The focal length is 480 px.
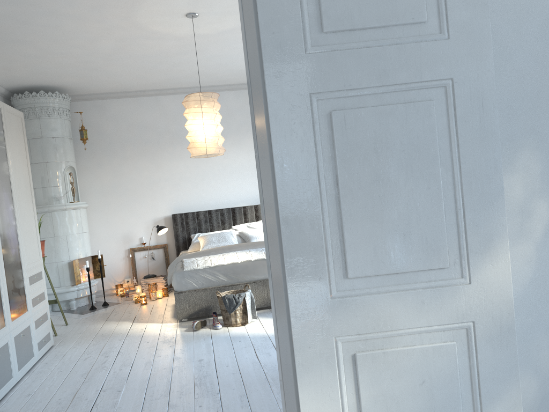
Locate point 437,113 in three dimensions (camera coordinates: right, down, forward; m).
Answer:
(0.48, -0.29, 1.39)

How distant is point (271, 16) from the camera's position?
1.36 m

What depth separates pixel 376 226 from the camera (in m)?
1.40

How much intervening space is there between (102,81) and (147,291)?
2776mm

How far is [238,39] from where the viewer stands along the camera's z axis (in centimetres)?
494

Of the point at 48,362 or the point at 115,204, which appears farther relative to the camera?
the point at 115,204

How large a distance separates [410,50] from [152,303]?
5.15 m

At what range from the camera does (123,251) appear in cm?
678

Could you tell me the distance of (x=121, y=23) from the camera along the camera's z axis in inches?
164

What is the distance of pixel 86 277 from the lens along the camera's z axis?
6204mm

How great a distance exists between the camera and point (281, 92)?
137 centimetres

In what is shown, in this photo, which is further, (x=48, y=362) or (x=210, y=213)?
(x=210, y=213)

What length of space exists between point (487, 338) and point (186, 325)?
364 centimetres

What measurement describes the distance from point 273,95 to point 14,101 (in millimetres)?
5624

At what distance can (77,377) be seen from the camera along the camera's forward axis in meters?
3.53

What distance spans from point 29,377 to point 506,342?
11.5 ft

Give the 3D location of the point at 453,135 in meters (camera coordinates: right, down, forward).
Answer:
(0.52, -0.23, 1.39)

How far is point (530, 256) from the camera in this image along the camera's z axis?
162 cm

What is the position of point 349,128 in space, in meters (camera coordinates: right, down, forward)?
(0.22, -0.25, 1.38)

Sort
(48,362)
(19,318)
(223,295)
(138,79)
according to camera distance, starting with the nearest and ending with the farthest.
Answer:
(19,318) < (48,362) < (223,295) < (138,79)

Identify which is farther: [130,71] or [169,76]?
[169,76]

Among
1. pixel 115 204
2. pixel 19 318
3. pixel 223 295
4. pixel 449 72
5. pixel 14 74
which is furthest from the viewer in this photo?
pixel 115 204

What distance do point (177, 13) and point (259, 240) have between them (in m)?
3.06
